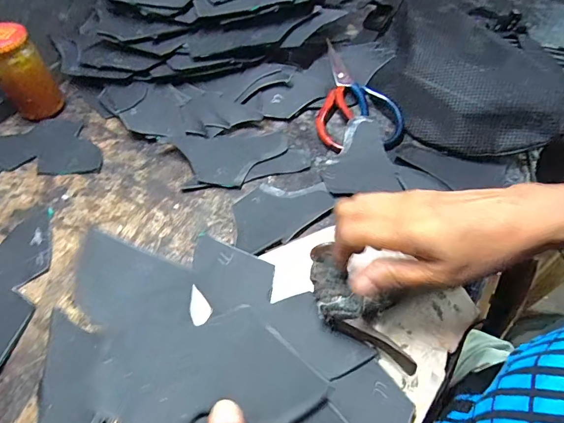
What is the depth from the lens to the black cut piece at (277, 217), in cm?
41.2
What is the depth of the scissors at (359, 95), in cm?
50.2
